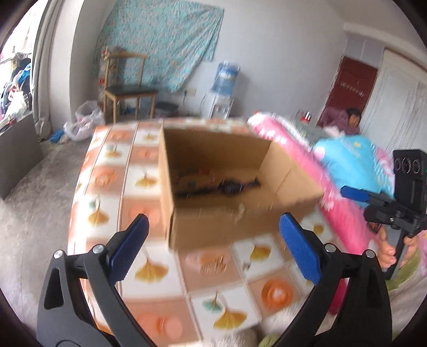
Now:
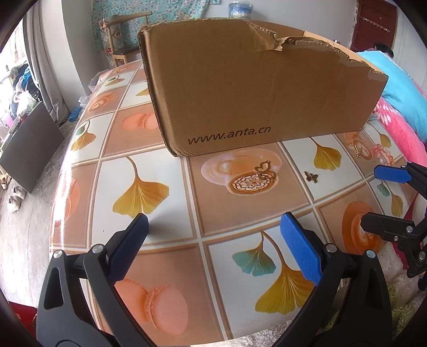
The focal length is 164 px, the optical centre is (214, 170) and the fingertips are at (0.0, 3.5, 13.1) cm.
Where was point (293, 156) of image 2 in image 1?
[238, 253]
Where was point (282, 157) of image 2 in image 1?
[230, 255]
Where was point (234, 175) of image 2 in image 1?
[203, 264]
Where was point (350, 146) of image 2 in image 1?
[281, 241]
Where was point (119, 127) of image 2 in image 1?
[127, 216]
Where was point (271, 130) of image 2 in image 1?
[226, 238]
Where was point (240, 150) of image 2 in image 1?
[207, 249]
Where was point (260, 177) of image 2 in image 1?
[216, 266]
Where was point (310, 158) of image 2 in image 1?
[248, 254]
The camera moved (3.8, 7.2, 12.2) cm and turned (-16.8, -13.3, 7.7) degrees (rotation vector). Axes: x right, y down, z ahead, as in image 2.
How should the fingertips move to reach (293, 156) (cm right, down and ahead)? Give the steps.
Match in image 1: (238, 253)
Lens distortion: too large to triangulate
Estimated depth ~ 15.1 cm
Right of the camera ~ 7.9 cm
Down from the camera ~ -1.4 cm
Offset = (right, down, depth) - fingertips = (7.9, -1.4, 15.1) - (0.0, 3.5, 13.1) = (7.9, -4.9, 2.0) cm
If I closed now, would that point be between the fingertips? no
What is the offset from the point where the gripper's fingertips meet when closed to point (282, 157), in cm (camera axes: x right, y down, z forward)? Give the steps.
Match in image 1: (230, 255)
Lens distortion: too large to triangulate
Estimated depth ~ 15.0 cm
Right of the camera ~ 6.6 cm
Down from the camera ~ -1.2 cm
Offset = (right, down, depth) - fingertips = (6.6, -1.2, 15.0) - (0.0, 3.5, 13.1) = (6.6, -4.7, 1.9) cm
If I closed now, would that point be between the fingertips? no
